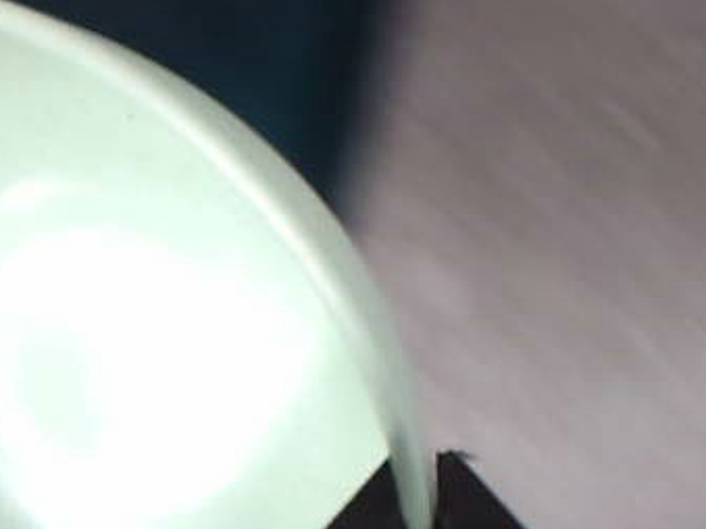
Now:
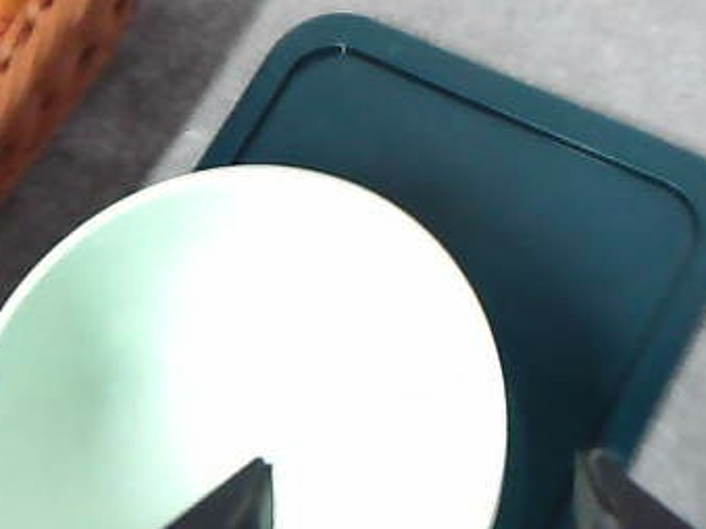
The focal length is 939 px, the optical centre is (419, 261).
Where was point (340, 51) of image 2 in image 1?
out of view
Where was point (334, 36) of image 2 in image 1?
out of view
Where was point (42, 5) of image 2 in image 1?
out of view
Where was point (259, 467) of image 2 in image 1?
on the gripper
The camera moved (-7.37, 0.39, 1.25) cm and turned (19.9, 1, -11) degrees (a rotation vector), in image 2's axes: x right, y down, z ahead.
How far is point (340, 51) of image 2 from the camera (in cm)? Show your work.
Same point in image 1: out of view, so can't triangulate
Depth by eye ~ 31.5 cm
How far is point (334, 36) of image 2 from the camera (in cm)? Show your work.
Same point in image 1: out of view, so can't triangulate
Depth by eye ~ 31.5 cm
